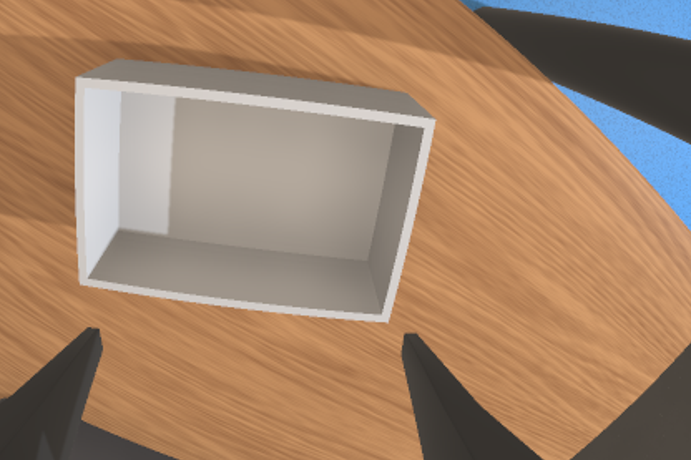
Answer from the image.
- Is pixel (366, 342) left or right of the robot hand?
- right
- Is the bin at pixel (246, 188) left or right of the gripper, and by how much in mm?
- 9 millimeters to the left
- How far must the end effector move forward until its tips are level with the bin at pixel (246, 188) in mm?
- about 140 millimeters
